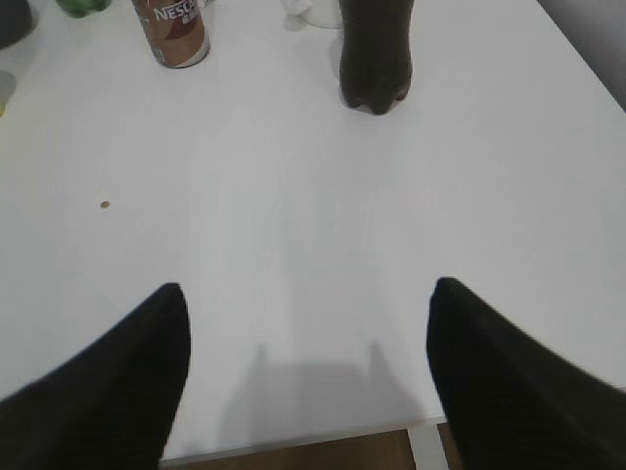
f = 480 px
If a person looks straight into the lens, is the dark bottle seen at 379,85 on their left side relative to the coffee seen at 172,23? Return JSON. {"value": "yes"}
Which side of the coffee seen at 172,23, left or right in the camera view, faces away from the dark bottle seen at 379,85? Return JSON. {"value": "left"}
